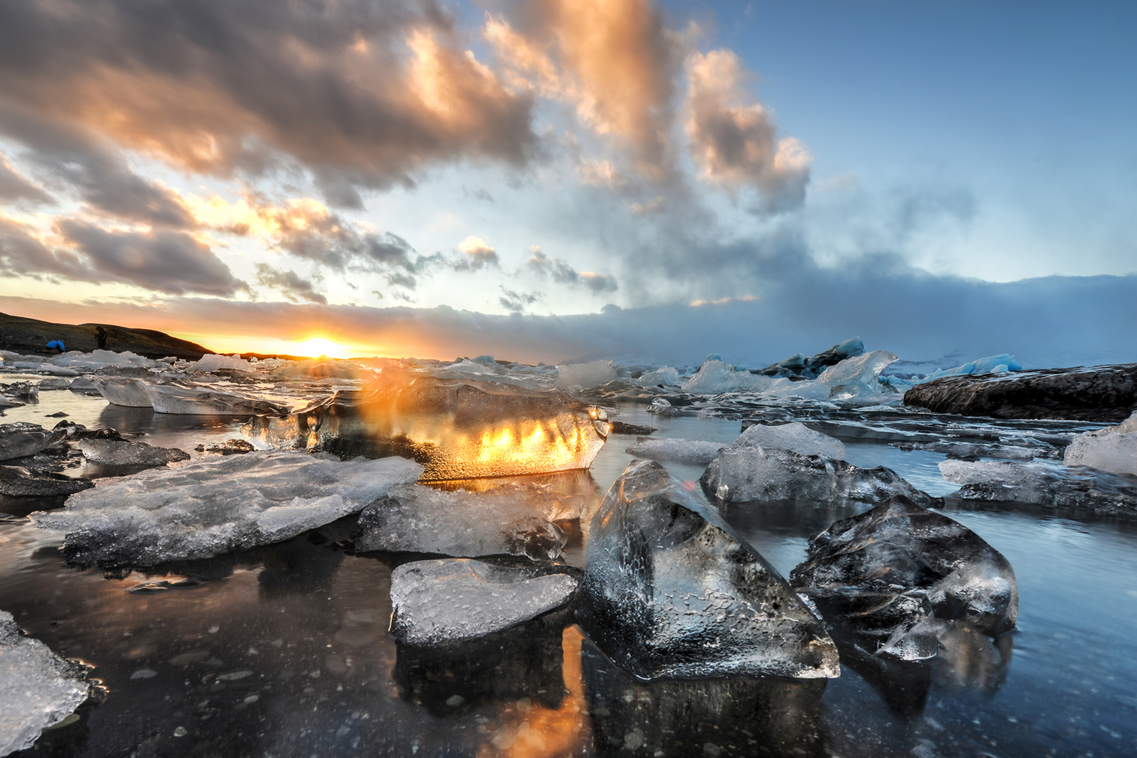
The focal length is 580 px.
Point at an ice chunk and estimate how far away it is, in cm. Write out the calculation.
Position in the image: (218, 506)
Endpoints: (42, 527), (419, 471)
Size in pixels = sqrt((419 - 42)^2 + (527 - 471)^2) = 381 px
Real size ≈ 75.6 cm
Distance from the camera = focal length * real size / size in pixels = 580 * 75.6 / 381 = 115.1 cm
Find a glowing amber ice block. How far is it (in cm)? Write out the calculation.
Position in the image: (447, 427)
Endpoints: (249, 422), (607, 432)
Size in pixels = sqrt((607 - 249)^2 + (432 - 422)^2) = 358 px
Real size ≈ 112.4 cm
Distance from the camera = focal length * real size / size in pixels = 580 * 112.4 / 358 = 182.1 cm
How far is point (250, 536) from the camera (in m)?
1.05
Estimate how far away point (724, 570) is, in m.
0.79
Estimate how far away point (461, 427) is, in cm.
177.6
